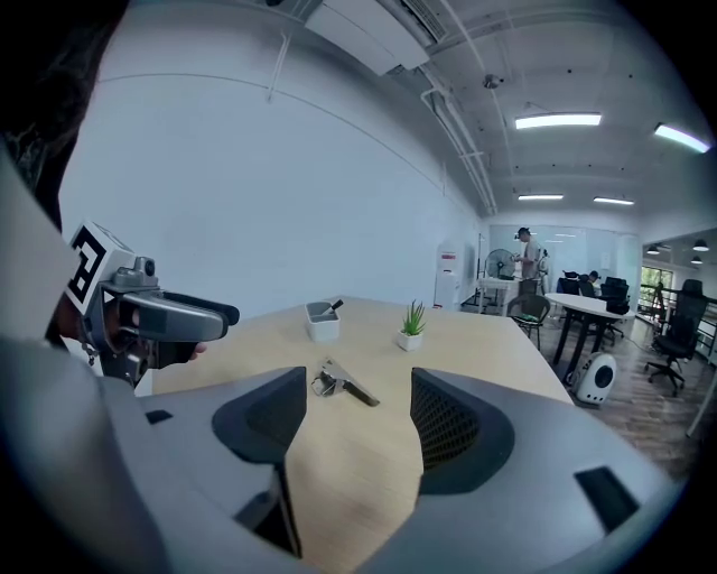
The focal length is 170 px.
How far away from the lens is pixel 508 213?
3636 mm

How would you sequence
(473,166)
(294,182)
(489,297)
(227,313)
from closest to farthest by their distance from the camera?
(227,313)
(294,182)
(473,166)
(489,297)

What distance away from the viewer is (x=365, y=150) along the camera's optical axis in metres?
1.254

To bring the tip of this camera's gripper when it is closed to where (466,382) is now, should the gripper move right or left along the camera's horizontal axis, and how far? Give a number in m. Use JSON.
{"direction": "right", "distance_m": 0.057}

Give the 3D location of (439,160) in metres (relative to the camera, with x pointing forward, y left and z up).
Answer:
(2.351, -1.416, 2.147)

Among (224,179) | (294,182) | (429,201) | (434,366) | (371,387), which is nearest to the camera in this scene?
(371,387)

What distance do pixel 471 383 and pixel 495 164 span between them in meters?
5.628

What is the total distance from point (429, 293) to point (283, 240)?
2.047m

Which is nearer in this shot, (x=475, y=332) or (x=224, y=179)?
(x=475, y=332)

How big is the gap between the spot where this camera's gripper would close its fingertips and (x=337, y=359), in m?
0.317

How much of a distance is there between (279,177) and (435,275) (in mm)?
2291

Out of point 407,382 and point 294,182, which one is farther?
point 294,182

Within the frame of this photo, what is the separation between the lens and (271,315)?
0.696 m

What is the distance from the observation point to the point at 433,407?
6.9 cm

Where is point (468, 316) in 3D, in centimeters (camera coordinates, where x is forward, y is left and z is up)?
(68.2, -50.7, -14.4)

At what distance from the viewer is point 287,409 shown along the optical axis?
0.226 feet

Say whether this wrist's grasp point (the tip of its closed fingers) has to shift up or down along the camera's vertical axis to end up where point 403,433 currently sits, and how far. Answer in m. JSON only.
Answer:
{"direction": "down", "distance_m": 0.160}

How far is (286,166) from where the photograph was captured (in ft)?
2.781

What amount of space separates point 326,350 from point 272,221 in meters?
0.778

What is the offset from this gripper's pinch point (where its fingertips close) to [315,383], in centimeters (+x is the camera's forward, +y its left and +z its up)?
(19.5, 7.7, -14.3)

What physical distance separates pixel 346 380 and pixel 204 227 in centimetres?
90.7

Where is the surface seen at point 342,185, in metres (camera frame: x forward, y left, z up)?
(1.136, 0.113, 0.736)

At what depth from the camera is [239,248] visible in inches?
29.39

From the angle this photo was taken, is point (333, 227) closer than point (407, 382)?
No

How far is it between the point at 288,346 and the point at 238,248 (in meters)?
0.625

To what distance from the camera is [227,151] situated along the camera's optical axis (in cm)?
61.4

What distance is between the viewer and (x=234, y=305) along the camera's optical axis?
752 millimetres
